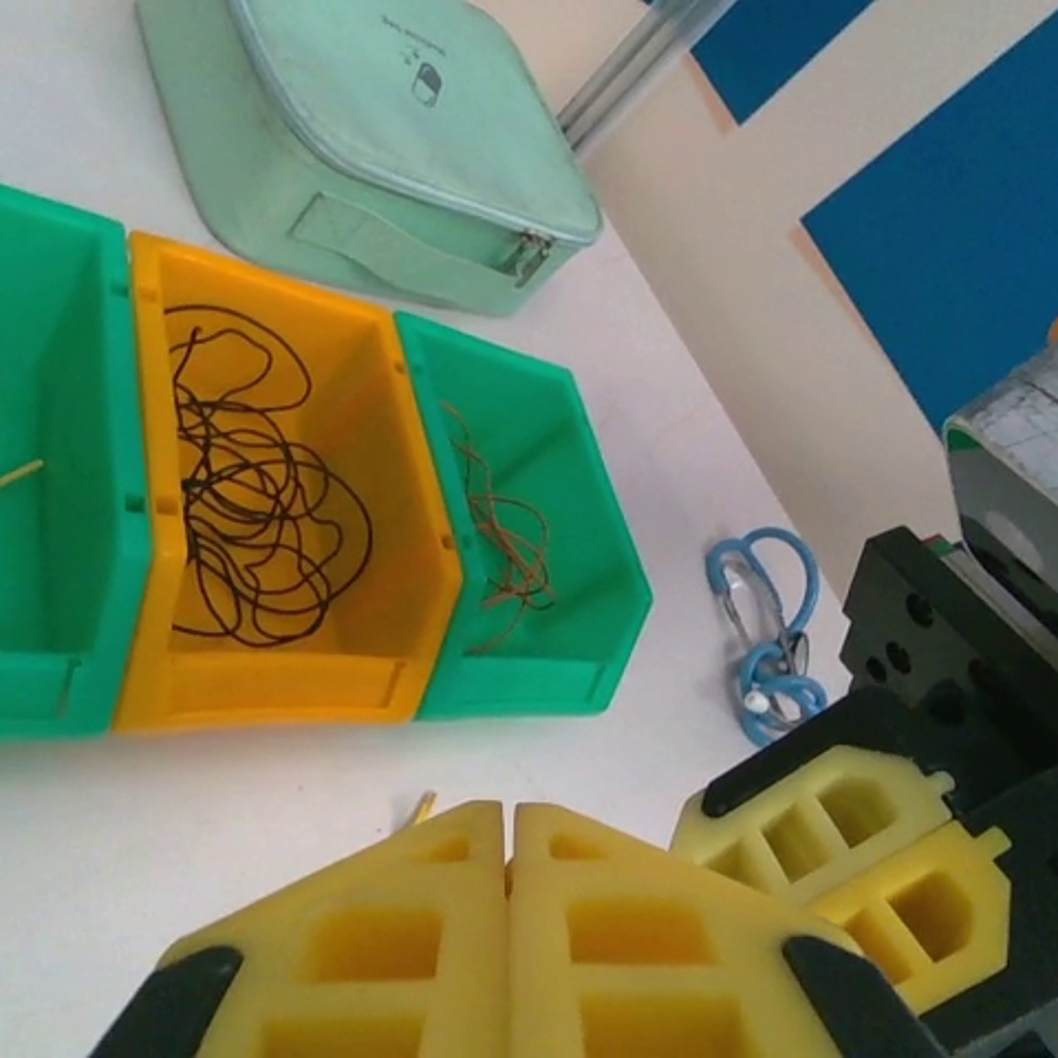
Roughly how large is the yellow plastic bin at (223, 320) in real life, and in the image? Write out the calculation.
Real size ≈ 18.0 cm
Opposite edges: (285, 722), (299, 284)
Size in pixels = √((299 - 285)² + (722 - 284)²) = 438 px
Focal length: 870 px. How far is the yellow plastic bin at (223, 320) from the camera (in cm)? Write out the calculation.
Depth = focal length × real size / size in pixels = 870 × 18.0 / 438 = 35.8 cm
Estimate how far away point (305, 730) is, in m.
0.357
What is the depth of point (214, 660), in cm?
29.2
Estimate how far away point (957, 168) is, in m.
0.708
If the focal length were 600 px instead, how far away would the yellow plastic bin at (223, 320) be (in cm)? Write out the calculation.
Depth = focal length × real size / size in pixels = 600 × 18.0 / 438 = 24.7 cm
